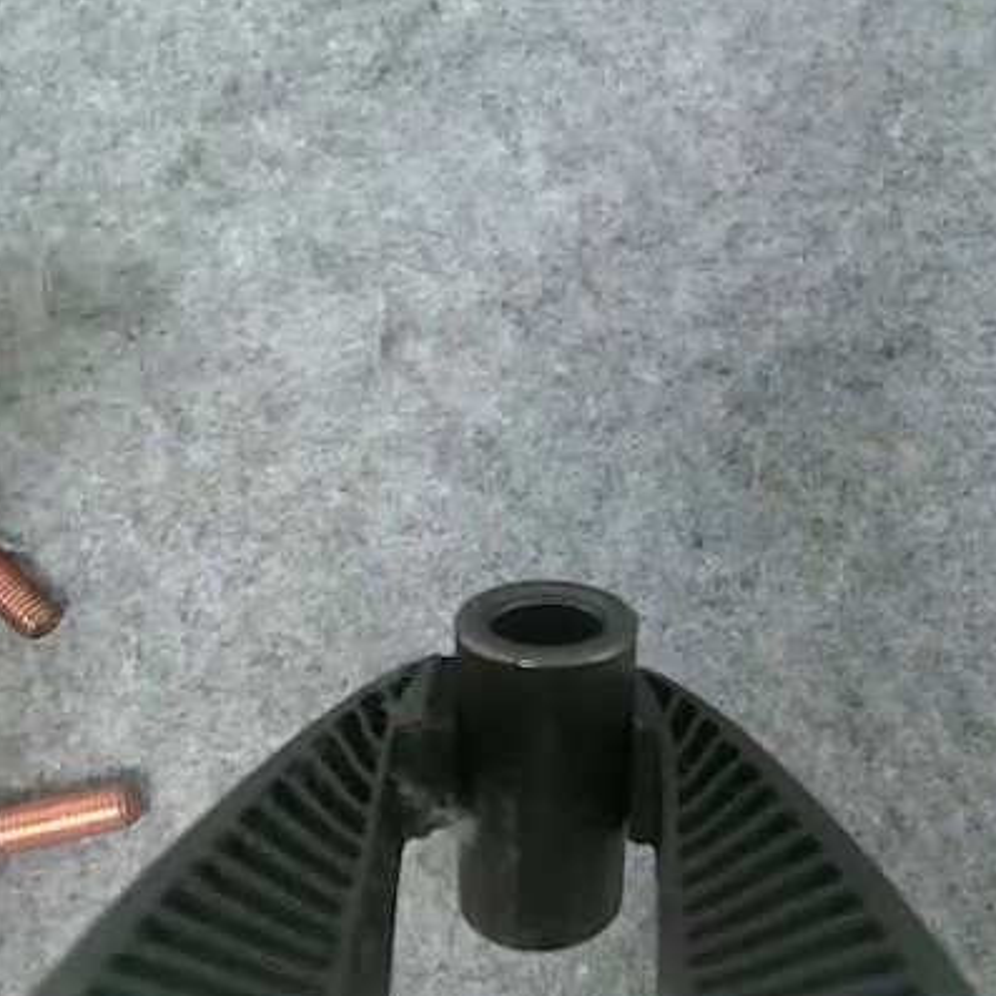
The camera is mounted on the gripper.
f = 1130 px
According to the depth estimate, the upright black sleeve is 11.9 centimetres from the camera.
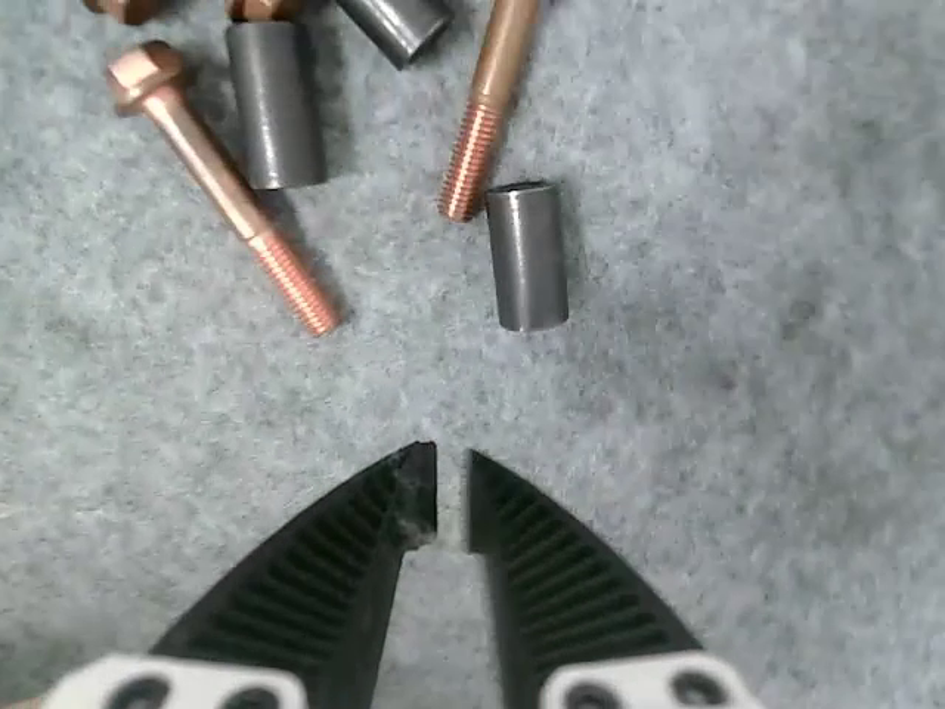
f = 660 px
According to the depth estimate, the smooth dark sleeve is 15.9 centimetres from the camera.
